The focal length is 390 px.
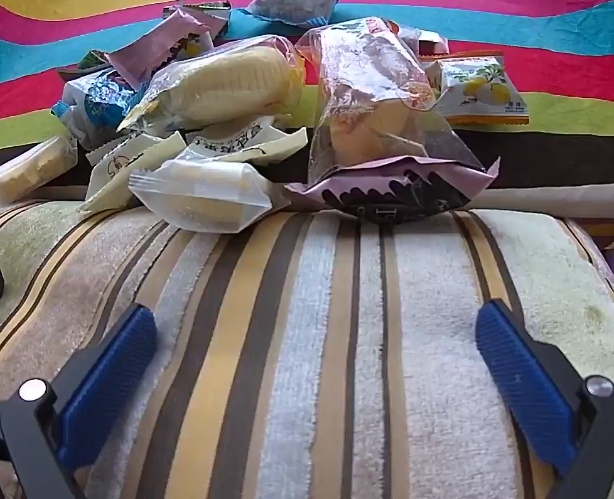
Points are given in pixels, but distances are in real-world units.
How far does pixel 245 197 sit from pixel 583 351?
0.401 ft

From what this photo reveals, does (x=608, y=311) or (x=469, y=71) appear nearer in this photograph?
(x=608, y=311)

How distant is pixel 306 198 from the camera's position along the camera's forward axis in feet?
0.505

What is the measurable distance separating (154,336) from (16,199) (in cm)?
16.8

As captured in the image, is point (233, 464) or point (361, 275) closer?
point (233, 464)

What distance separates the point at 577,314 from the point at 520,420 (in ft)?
0.183

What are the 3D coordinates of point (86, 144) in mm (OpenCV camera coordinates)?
(-145, -64, 216)

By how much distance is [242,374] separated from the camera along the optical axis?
0.096 meters

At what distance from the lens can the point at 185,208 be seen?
0.420 feet

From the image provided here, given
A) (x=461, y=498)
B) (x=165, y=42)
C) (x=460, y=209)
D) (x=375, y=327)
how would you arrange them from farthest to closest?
1. (x=165, y=42)
2. (x=460, y=209)
3. (x=375, y=327)
4. (x=461, y=498)

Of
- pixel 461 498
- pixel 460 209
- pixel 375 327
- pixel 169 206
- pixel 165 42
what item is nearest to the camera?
pixel 461 498

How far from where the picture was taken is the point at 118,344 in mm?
89

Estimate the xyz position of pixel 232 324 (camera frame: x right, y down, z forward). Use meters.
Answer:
(-0.021, 0.022, 0.109)

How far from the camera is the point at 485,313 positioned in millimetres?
101

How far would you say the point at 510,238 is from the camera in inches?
5.64

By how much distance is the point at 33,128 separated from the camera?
0.252 meters

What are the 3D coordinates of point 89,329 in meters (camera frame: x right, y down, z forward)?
(-0.072, 0.028, 0.112)

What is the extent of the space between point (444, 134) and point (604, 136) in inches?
6.23

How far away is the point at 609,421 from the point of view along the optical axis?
5.2cm

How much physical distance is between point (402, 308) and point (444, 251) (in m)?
0.036

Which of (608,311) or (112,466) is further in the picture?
(608,311)

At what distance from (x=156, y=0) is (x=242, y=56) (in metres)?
0.272

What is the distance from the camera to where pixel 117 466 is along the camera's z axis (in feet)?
0.252
